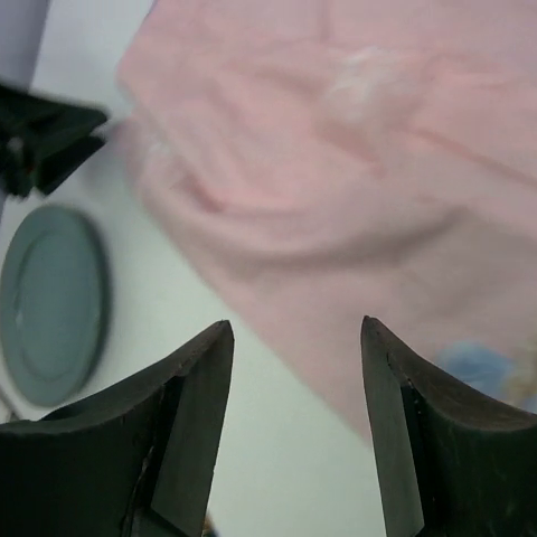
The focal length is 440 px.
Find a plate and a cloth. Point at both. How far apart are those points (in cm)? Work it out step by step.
Plate: at (52, 301), depth ≈ 48.7 cm
Cloth: at (399, 169), depth ≈ 26.4 cm
Offset across the image ≈ 35.4 cm
Depth offset = 48.7 − 26.4 = 22.3 cm
Distance = √(offset across the image² + depth offset²) = √(35.4² + 22.3²) = 41.8 cm
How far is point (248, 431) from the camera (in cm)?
32.2
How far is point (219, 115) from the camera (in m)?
0.357
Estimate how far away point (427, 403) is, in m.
0.078
